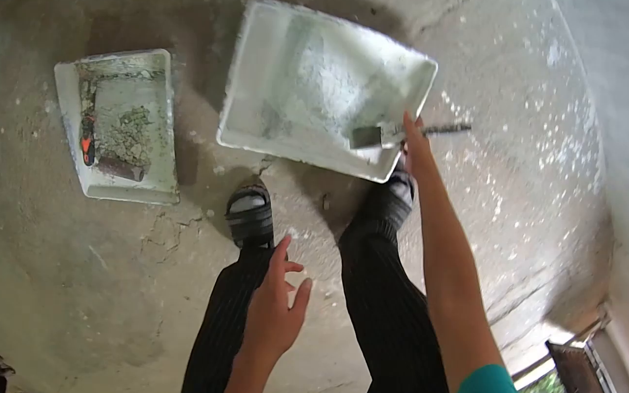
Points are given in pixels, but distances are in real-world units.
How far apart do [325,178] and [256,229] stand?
19.0cm

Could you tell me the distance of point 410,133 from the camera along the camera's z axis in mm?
510

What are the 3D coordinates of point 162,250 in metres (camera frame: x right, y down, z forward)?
(-0.417, 0.141, 0.743)

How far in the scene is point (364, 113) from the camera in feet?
1.863

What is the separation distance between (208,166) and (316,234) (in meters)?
0.308

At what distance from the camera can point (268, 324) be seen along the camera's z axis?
0.331m

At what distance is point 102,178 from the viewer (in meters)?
0.594

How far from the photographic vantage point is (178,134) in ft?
1.941

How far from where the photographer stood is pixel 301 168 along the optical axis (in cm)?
64.6

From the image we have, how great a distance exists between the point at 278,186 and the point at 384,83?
318 millimetres

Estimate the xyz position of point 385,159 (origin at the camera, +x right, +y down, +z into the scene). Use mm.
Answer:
(149, -81, 622)

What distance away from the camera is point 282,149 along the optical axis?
56.5cm

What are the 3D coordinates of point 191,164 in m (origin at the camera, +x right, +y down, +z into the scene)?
(-0.271, -0.077, 0.628)

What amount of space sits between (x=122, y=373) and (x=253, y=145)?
4.891 feet

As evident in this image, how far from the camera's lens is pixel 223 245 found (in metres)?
0.736

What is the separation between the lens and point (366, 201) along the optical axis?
685 mm

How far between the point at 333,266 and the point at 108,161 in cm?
63.8

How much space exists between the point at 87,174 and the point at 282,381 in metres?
1.168
